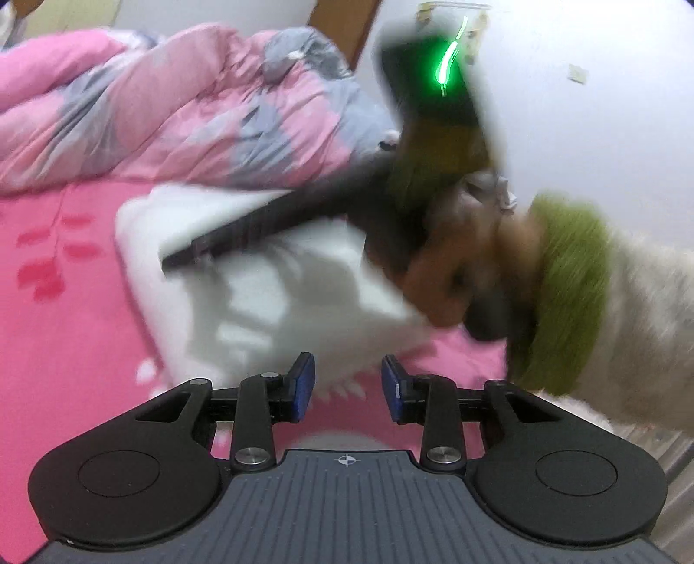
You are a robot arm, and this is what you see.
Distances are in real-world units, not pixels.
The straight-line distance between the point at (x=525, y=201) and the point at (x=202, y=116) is 136.1 cm.
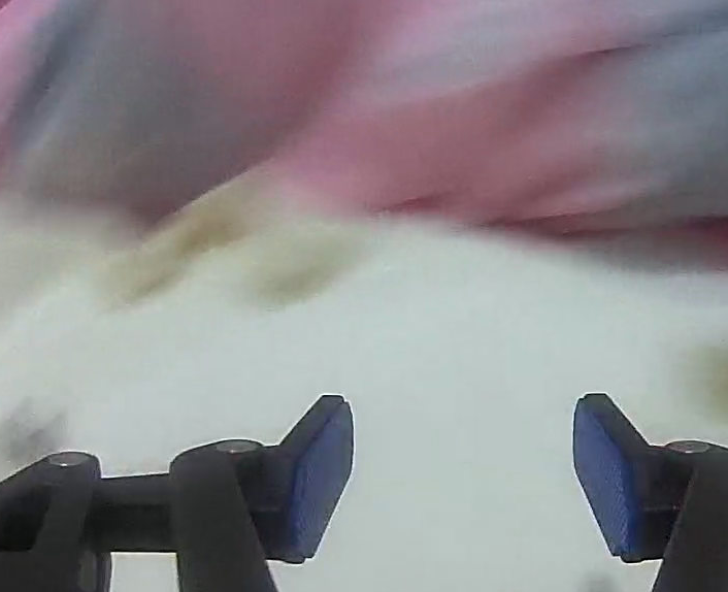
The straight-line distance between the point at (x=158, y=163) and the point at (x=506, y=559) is 28.9 cm.
